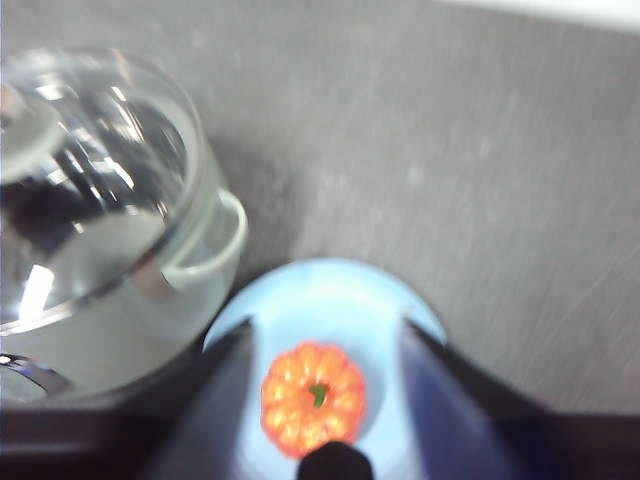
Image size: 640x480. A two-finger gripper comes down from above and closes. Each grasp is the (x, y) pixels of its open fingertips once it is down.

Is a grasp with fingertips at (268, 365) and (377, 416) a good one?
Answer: Yes

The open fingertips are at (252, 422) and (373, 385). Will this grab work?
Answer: Yes

